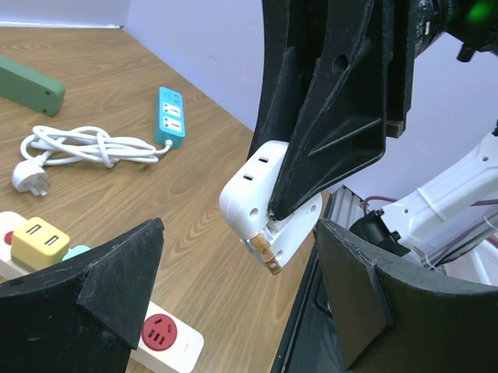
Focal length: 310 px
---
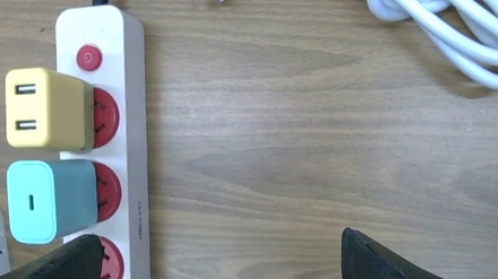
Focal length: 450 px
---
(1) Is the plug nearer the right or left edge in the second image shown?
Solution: left
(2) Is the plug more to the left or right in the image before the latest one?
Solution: left
